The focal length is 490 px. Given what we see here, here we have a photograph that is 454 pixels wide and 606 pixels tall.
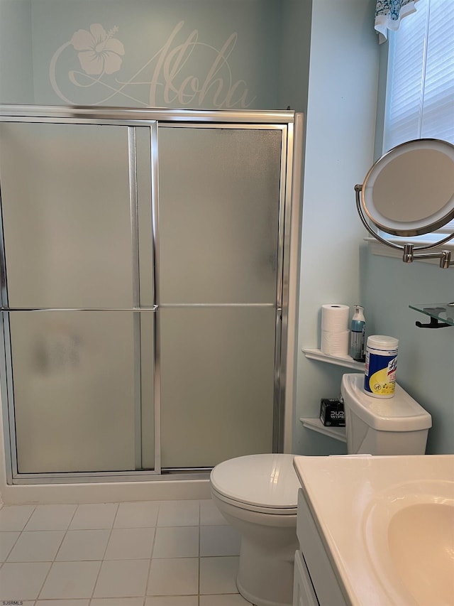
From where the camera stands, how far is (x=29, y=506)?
2.25 meters

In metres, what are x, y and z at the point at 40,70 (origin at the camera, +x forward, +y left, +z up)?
(2.62, 0.99, 1.23)

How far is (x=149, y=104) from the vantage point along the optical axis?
2693 mm

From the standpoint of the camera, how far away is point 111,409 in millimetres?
2252

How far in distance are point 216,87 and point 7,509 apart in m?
2.35

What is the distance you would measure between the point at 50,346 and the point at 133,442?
583 millimetres

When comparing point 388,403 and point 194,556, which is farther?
point 194,556

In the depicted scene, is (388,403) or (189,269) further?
(189,269)

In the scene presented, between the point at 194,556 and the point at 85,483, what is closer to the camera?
the point at 194,556

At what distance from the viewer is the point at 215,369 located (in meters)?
2.26

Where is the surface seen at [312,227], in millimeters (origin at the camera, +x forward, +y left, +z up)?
(2070, -358, 315)

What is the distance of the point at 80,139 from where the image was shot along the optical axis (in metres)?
2.06

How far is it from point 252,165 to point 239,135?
14 centimetres

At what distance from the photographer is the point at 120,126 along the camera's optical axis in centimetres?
205

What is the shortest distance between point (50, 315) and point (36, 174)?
599mm

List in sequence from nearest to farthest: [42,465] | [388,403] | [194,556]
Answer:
[388,403]
[194,556]
[42,465]

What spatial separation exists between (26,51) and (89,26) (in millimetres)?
354

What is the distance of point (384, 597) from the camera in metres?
0.70

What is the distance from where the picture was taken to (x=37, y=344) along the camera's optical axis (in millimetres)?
2191

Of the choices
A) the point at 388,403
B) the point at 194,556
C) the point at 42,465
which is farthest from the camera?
the point at 42,465

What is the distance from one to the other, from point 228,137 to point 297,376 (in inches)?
42.4

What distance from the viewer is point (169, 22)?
2625mm

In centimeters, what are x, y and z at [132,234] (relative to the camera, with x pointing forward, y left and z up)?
(213, 41, 29)
